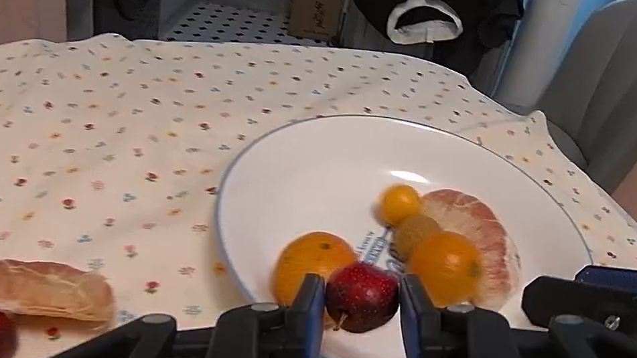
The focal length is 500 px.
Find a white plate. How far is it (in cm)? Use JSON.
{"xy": [315, 175], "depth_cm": 30.1}
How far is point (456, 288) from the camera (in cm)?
23.5
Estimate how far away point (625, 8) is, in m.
1.053
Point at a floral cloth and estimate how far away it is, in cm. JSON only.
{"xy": [88, 154], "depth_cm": 29.1}
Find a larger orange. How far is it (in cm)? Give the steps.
Location: (319, 253)
Opposite edges: (271, 286), (342, 239)
Span in the image = sqrt((342 - 271)^2 + (286 - 239)^2) = 85 px
Actual span: about 3.8 cm
Depth = focal length * actual span / span in the image = 500 * 3.8 / 85 = 22.4 cm
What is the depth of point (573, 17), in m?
1.175
